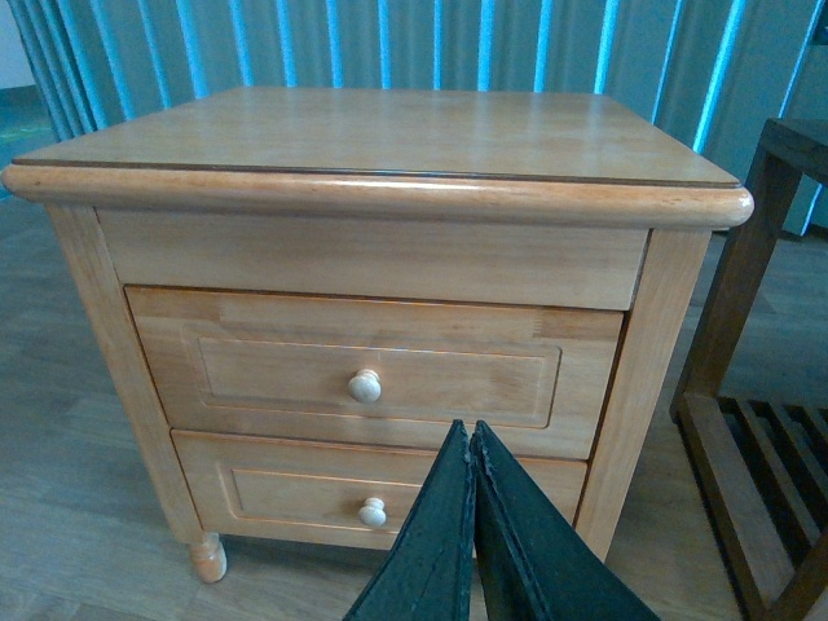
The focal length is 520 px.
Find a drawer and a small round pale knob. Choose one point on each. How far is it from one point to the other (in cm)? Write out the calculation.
Drawer: pixel (242, 362), depth ≈ 41.1 cm
Small round pale knob: pixel (364, 387), depth ≈ 39.2 cm
Gap in the image plane ≈ 10.1 cm
Depth gap = 41.1 − 39.2 = 1.9 cm
Total distance = √(gap in the image plane² + depth gap²) = √(10.1² + 1.9²) = 10.3 cm
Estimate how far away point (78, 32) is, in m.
1.560
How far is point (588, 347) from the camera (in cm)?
37.4
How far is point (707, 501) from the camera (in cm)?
71.2
